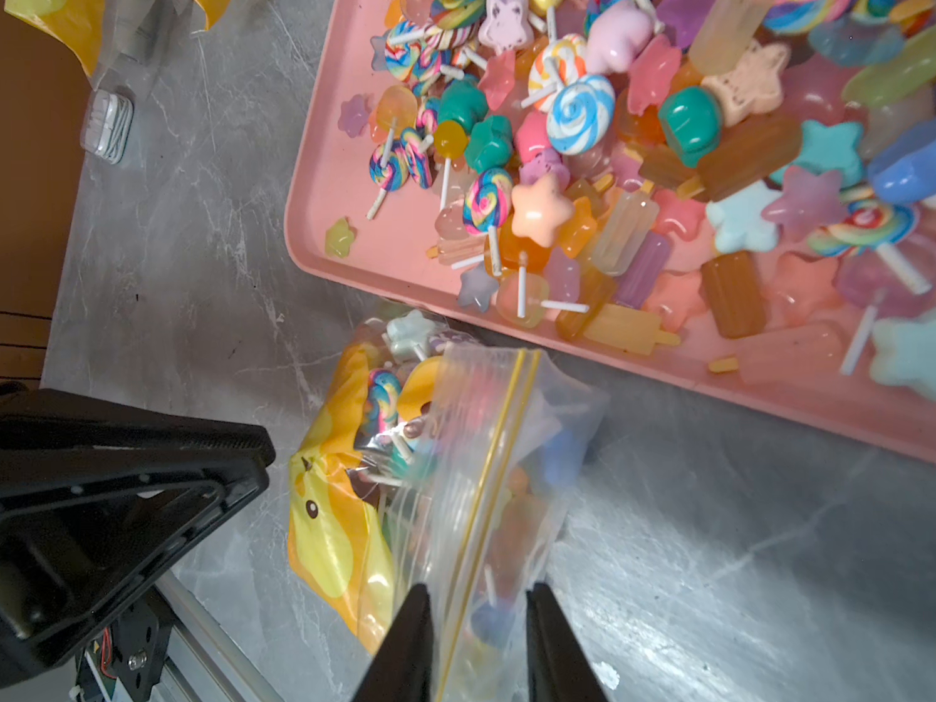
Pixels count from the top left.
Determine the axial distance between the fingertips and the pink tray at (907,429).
Approx. 3.8 centimetres.
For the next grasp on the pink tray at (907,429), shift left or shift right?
Right.
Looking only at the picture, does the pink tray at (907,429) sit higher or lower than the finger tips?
Higher.
